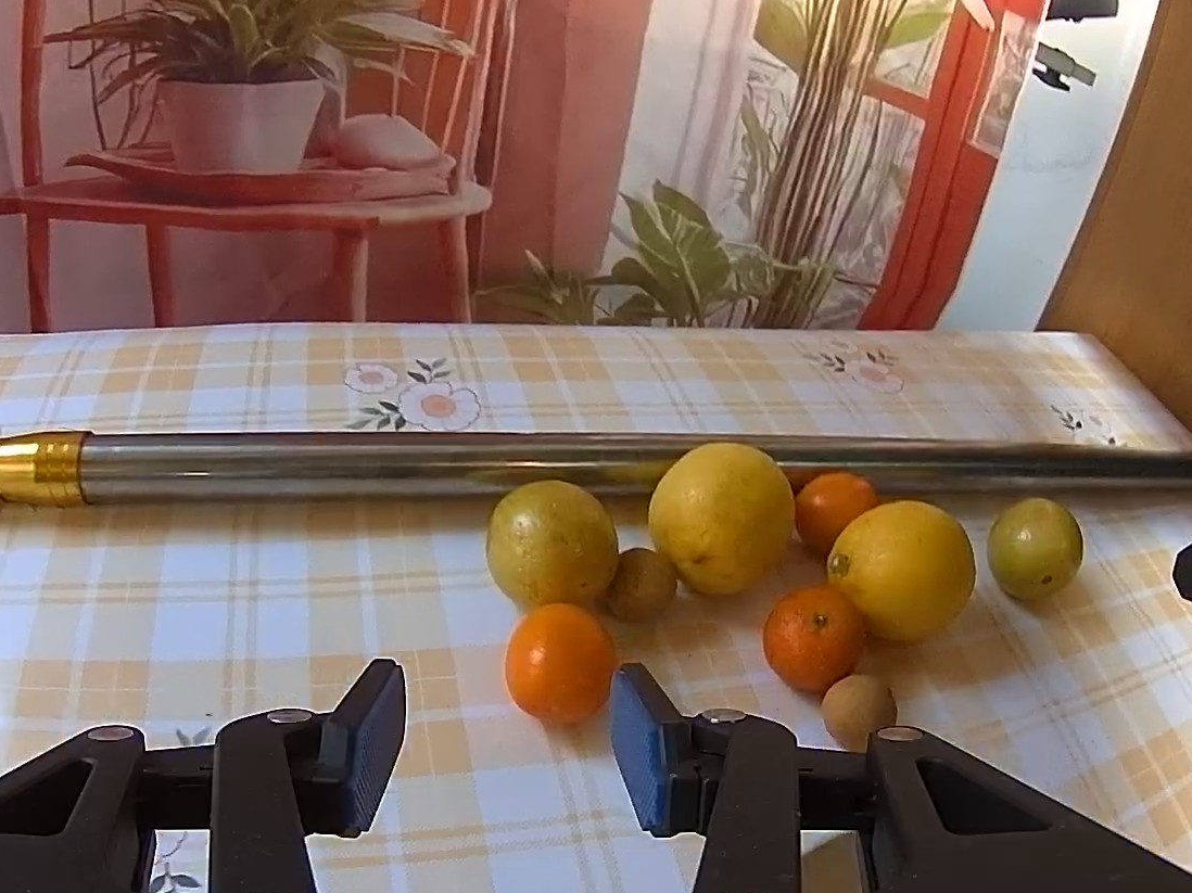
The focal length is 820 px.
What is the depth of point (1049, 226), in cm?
95.5
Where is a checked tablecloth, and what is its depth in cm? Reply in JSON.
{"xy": [85, 623], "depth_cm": 26.4}
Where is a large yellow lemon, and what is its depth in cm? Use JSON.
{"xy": [901, 571], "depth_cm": 26.9}
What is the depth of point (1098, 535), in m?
0.364
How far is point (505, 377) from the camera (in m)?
0.409
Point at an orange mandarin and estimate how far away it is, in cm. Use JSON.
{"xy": [559, 663], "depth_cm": 24.6}
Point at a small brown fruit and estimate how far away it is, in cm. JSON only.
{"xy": [858, 712], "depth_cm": 25.0}
